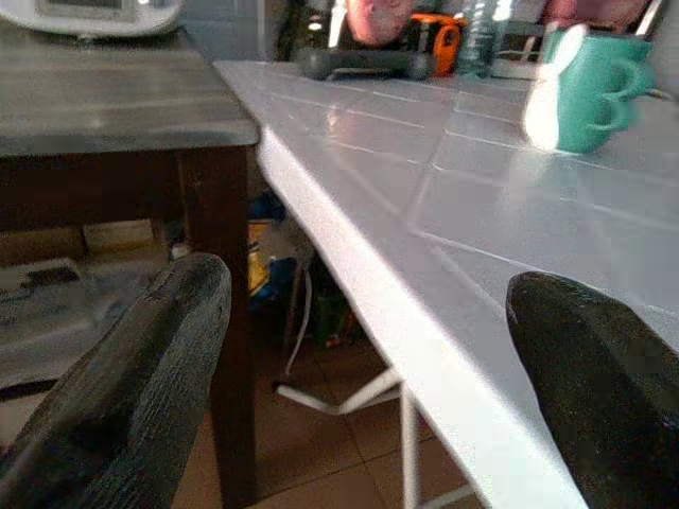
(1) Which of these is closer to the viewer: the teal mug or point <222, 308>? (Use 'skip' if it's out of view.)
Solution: point <222, 308>
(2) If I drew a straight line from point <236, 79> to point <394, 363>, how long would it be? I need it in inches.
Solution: 16.9 in
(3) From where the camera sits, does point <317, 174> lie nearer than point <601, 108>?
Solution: yes
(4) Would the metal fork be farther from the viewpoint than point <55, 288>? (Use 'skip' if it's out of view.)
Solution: skip
